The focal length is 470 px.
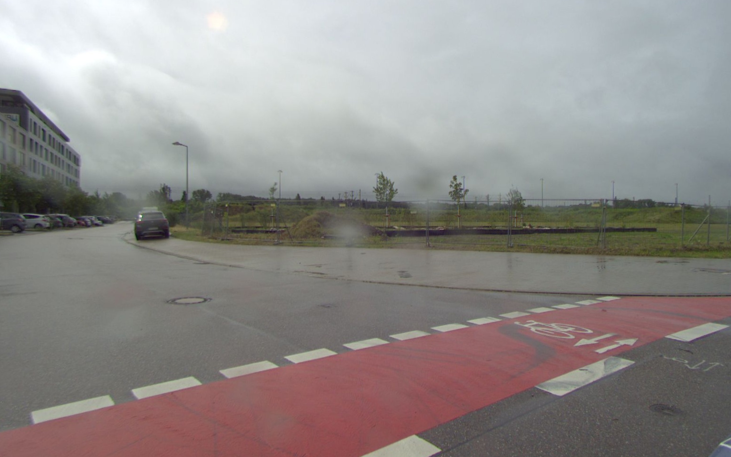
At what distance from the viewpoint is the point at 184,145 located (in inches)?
1587

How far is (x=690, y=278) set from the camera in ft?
35.5

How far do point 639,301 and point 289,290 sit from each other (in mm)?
6294

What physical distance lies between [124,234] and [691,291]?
106 feet

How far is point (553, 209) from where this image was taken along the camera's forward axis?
18839 millimetres

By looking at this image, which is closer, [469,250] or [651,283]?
[651,283]

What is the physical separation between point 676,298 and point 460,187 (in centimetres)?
4192

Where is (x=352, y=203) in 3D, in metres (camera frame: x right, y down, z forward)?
(-0.60, -1.08, 20.47)

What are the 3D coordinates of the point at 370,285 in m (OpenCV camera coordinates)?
(0.10, 1.16, 10.03)

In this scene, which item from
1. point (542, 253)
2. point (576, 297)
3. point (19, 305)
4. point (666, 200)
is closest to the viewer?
point (19, 305)

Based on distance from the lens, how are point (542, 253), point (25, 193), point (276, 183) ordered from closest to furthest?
point (542, 253) → point (25, 193) → point (276, 183)

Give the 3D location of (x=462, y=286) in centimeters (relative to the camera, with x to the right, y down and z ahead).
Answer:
(205, 117, 995)

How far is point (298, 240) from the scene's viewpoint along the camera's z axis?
76.9ft

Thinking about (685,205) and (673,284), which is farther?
(685,205)

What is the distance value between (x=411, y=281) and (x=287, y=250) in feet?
31.2

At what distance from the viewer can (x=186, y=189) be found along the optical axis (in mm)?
40431

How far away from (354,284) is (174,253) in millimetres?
11660

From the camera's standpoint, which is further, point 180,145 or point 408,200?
point 180,145

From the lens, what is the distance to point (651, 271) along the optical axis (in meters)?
11.8

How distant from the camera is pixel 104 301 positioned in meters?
7.62

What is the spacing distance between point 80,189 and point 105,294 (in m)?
78.4

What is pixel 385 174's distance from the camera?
5176 centimetres

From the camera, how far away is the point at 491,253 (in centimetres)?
1693
